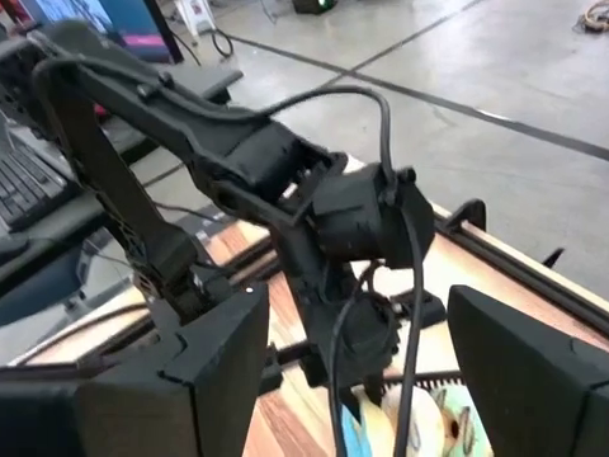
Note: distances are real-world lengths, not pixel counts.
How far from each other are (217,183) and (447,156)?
212.0 centimetres

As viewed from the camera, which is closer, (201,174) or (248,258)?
(201,174)

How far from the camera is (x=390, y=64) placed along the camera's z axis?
3282 mm

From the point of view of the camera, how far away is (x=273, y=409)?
1.664ft

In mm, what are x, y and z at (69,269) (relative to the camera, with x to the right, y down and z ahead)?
(-807, 142, 1445)

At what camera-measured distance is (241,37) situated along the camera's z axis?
4.994 meters

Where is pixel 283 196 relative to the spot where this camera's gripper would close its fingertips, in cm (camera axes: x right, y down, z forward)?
(-3.0, -4.4, 21.0)

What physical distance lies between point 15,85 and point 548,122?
2.432 metres

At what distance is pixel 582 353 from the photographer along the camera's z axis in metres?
0.067

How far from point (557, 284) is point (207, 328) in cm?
53.7

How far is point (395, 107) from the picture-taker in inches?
108.77

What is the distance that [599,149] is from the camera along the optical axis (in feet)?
6.287

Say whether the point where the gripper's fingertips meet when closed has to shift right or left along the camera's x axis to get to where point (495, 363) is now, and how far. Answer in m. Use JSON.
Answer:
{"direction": "right", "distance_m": 0.024}

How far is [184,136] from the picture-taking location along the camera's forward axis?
0.314 meters

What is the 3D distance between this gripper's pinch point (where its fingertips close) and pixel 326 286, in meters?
0.217

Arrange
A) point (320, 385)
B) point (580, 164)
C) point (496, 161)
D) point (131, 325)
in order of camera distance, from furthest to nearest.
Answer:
point (496, 161), point (580, 164), point (131, 325), point (320, 385)

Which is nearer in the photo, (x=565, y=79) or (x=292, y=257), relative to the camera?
(x=292, y=257)

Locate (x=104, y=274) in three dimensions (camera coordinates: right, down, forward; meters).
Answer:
(-0.951, 0.221, 2.005)

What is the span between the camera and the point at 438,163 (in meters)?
2.197

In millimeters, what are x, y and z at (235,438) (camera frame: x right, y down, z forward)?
(-13, 41, 80)

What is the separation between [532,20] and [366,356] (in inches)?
145.14

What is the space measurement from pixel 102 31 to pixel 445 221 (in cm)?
79.6

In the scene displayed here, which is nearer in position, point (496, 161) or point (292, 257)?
point (292, 257)

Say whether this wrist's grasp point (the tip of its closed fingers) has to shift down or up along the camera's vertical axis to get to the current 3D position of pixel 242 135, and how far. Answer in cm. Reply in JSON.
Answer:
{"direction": "up", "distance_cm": 8.9}

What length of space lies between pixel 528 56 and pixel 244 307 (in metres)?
3.274

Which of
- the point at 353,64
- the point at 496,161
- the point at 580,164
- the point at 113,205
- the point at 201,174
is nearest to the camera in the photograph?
the point at 201,174

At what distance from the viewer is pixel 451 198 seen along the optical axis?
6.477ft
